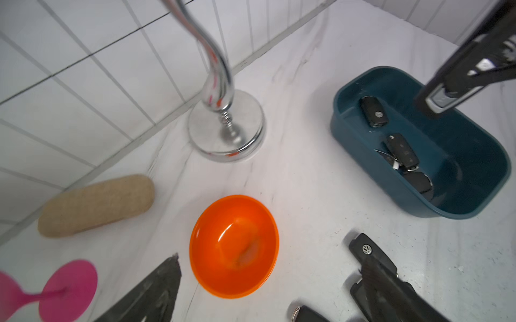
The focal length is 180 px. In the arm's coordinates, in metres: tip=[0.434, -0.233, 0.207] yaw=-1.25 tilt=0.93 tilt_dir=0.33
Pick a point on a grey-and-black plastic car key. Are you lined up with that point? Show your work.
Grey-and-black plastic car key: at (362, 246)
Spot straight below the gripper: (266, 259)
Error right in the picture ~ 0.135 m
Error up in the picture ~ 0.015 m
Picture right, in the arm's axes = (cos(yaw), sin(yaw)) = (cos(-1.25), sin(-1.25)) = (0.315, -0.949)
Picture up, in the arm's axes = (-sin(yaw), cos(yaw)) = (0.949, 0.315)
Move = error right * picture right + error up * picture up = 0.135 * (0.315, -0.949) + 0.015 * (0.949, 0.315) = (0.057, -0.123) m
New position = tip + move = (0.434, -0.233) + (0.057, -0.123) = (0.491, -0.356) m
Distance to move = sqrt(0.057**2 + (-0.123)**2) = 0.136 m
Lined up (within 0.02 m)? 0.136 >= 0.02, so no
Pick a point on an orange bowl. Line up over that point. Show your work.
Orange bowl: at (235, 236)
Spot straight below the gripper: (266, 259)
Error right in the picture ~ -0.046 m
Error up in the picture ~ 0.028 m
Picture right, in the arm's axes = (cos(yaw), sin(yaw)) = (cos(-1.25), sin(-1.25)) = (0.315, -0.949)
Picture up, in the arm's axes = (-sin(yaw), cos(yaw)) = (0.949, 0.315)
Move = error right * picture right + error up * picture up = -0.046 * (0.315, -0.949) + 0.028 * (0.949, 0.315) = (0.012, 0.052) m
New position = tip + move = (0.434, -0.233) + (0.012, 0.052) = (0.446, -0.181) m
Distance to move = sqrt(0.012**2 + 0.052**2) = 0.053 m
Lined up already (within 0.02 m)? 0.053 >= 0.02, so no
